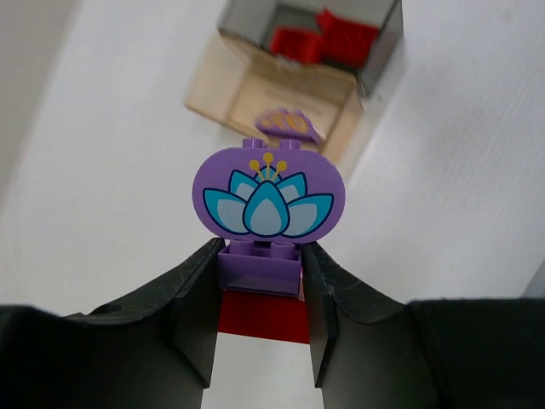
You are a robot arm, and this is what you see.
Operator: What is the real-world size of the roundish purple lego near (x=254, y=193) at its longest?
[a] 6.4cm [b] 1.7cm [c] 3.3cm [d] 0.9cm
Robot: a
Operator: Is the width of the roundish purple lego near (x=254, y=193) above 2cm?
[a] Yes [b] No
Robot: a
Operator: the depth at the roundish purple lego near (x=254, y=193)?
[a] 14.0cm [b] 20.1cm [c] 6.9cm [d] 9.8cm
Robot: a
